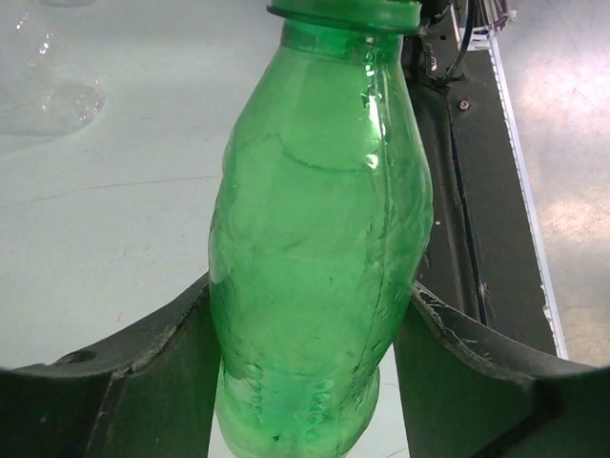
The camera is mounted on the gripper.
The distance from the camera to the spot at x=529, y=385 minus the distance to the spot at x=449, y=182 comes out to -33.5 centimeters.
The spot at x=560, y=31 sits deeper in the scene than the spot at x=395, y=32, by 36.6 centimeters.
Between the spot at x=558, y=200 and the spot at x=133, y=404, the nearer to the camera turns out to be the spot at x=133, y=404.
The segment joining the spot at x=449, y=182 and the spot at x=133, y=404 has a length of 36.5 centimeters.
